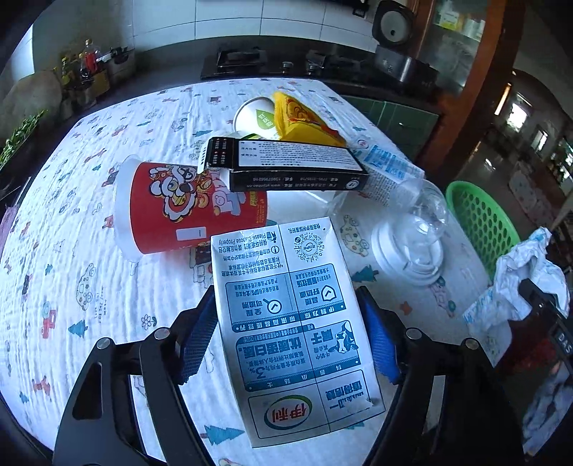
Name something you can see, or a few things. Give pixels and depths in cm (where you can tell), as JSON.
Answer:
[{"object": "black box", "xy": [286, 165], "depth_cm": 15.3}, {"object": "basket", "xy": [480, 222]}, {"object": "clear plastic cup", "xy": [423, 214]}, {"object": "yellow packet", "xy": [304, 121], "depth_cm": 17.7}, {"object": "patterned tablecloth", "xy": [107, 286], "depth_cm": 15.2}, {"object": "red noodle cup", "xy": [189, 208], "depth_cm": 14.2}]

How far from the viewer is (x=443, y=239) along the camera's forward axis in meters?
0.23

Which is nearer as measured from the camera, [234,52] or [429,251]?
[429,251]

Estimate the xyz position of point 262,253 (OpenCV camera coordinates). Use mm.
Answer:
(-12, 11, 104)

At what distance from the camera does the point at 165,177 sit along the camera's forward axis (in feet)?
0.45

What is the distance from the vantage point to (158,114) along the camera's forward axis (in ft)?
1.16

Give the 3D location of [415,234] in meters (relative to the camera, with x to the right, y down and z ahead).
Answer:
(0.136, 0.003, 0.209)

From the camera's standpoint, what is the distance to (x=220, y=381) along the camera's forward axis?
127 mm

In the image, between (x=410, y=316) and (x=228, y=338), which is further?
(x=410, y=316)

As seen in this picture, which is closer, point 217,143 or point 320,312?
point 320,312

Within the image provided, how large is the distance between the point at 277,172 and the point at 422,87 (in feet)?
3.43

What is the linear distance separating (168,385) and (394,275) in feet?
0.67

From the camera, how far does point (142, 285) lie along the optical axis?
0.527 ft

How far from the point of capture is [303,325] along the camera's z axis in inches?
3.56

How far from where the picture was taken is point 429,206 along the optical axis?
0.710 feet

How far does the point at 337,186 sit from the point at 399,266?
9.9 cm

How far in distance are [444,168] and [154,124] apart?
132.7 centimetres

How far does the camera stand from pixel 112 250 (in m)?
0.17
